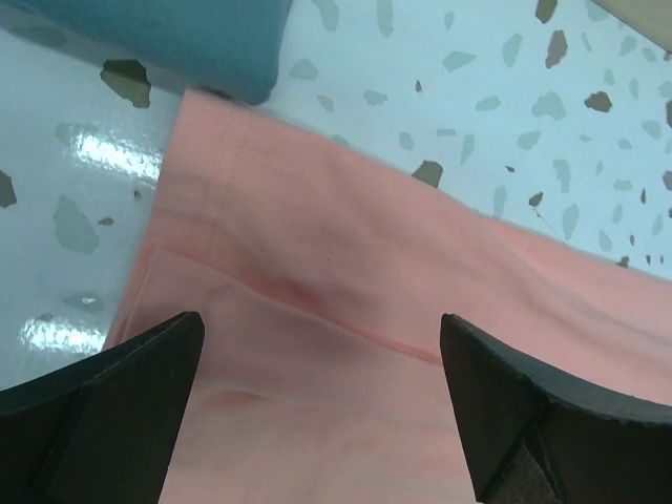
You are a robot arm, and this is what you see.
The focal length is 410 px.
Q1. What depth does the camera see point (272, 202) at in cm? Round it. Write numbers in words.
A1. Sixteen centimetres

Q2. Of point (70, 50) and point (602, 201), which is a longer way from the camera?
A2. Point (602, 201)

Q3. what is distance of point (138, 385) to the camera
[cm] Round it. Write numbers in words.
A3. Ten centimetres

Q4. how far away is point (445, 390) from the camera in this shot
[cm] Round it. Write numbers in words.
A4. Twenty-one centimetres

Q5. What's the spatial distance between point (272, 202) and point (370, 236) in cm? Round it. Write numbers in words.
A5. Four centimetres

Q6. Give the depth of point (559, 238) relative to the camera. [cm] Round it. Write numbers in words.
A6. Twenty-two centimetres

